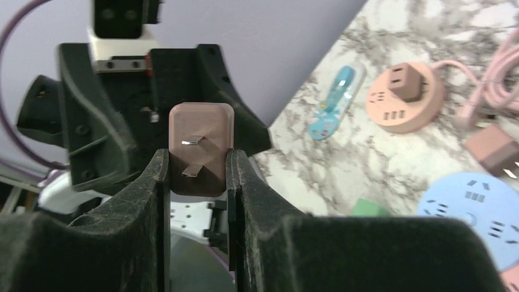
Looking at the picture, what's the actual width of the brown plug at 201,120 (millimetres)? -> Maybe 25 mm.
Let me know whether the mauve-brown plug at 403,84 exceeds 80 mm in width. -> No
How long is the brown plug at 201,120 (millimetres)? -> Somewhere around 39 mm.
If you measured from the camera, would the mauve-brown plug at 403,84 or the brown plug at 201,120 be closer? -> The brown plug is the nearer one.
